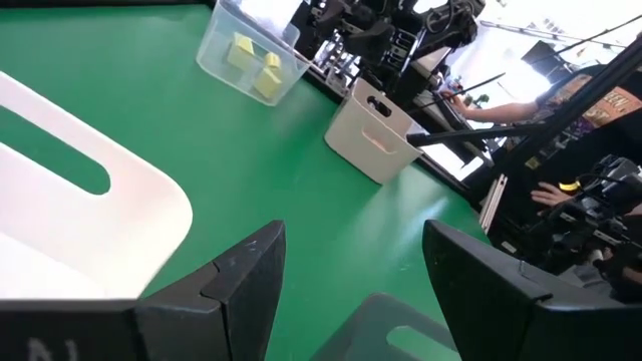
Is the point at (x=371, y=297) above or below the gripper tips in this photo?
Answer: In the photo, the point at (x=371, y=297) is below the gripper tips.
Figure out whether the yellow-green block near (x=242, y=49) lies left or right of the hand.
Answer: Looks like left.
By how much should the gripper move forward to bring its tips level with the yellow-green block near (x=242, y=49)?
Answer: Still 13.6 inches.
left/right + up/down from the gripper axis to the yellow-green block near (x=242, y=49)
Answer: Shift 4.5 inches left and 3.0 inches up.
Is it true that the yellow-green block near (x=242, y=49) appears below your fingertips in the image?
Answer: No.
